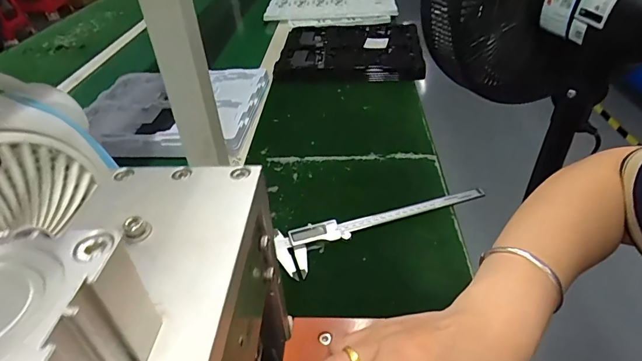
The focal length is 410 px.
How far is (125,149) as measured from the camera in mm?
661

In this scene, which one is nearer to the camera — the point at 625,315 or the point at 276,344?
the point at 276,344

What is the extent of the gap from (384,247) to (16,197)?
35.8cm

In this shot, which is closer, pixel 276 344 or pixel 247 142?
pixel 276 344

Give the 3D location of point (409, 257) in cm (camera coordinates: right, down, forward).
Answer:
(10.3, 8.9, 47.9)

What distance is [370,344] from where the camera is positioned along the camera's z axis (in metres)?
0.218

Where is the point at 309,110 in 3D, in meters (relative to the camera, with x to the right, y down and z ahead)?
(-0.022, -0.134, 0.786)

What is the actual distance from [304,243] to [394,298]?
120 mm

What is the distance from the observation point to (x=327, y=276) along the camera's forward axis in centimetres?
45.7

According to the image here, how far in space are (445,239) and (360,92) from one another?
0.401 m

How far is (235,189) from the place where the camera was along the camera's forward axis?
0.194 meters

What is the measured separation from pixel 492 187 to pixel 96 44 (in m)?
1.097

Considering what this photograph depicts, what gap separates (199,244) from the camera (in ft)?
0.546

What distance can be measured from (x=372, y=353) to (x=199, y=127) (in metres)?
0.351

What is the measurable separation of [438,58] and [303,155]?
0.806ft

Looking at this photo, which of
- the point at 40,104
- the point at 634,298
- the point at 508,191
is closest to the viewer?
the point at 40,104

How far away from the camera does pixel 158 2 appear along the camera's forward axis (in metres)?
0.399

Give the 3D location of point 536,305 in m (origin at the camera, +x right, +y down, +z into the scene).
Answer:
(0.129, 0.075, 0.246)

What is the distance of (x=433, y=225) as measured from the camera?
51.5 cm

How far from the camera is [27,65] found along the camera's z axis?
973mm

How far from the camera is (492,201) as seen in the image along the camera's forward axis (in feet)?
3.543

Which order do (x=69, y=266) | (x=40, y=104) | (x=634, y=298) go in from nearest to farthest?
(x=69, y=266) → (x=40, y=104) → (x=634, y=298)

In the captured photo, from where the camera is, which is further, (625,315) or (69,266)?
(625,315)
